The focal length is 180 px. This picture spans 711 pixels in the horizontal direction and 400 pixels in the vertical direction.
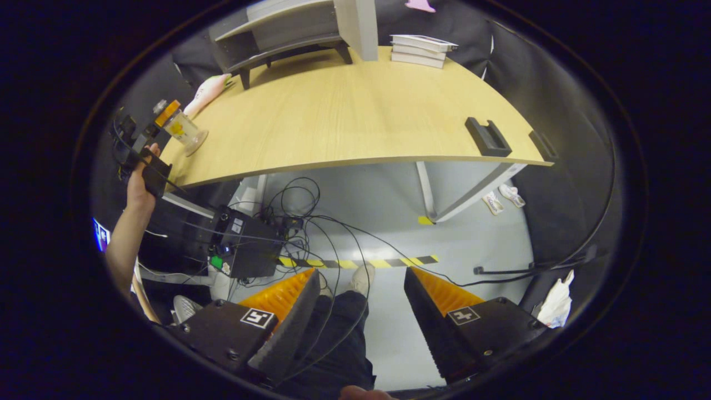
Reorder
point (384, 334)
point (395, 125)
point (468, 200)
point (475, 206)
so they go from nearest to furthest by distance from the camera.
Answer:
point (395, 125), point (468, 200), point (384, 334), point (475, 206)

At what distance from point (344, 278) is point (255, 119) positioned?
1.073m

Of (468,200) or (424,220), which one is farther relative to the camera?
(424,220)

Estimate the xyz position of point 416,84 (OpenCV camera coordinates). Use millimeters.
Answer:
(140, -323, 315)

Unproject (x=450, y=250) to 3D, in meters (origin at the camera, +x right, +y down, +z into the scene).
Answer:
(0.603, 0.339, 1.005)

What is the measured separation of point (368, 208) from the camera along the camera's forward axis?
124.1 centimetres

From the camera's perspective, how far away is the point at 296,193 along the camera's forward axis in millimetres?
1365

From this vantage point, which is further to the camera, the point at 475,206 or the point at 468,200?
the point at 475,206

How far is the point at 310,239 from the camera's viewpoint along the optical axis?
1.202 metres

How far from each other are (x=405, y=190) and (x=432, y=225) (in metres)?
0.343

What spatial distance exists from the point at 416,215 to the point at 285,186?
1.055 m

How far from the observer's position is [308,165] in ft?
0.916

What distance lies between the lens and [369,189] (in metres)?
1.301

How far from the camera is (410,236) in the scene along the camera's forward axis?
110.7 cm

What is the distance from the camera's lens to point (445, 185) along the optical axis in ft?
3.973

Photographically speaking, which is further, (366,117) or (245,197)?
(245,197)

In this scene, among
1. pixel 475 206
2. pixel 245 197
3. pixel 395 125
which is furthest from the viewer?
pixel 245 197

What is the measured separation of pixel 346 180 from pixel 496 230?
47.70 inches

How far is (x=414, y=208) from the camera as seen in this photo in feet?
3.880

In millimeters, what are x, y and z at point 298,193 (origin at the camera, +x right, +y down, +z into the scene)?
(-470, -103, 1364)

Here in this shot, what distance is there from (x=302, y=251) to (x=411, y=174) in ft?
3.367

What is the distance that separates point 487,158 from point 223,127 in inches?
24.54

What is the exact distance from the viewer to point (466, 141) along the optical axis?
251mm
